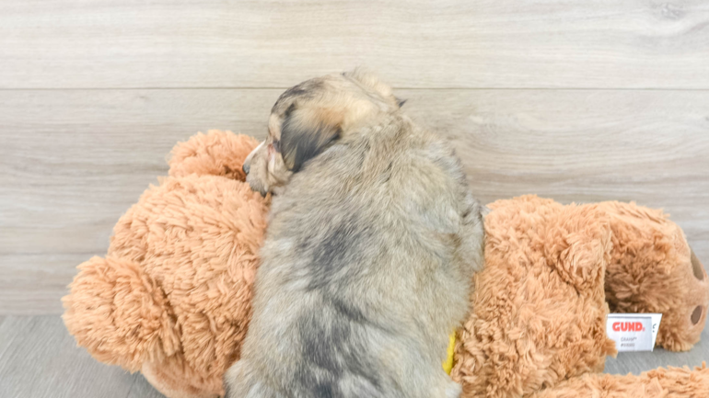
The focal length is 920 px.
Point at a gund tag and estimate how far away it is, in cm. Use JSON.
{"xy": [633, 331], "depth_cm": 64.0}
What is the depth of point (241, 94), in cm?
64.2
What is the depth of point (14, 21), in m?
0.627
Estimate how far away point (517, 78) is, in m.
0.643
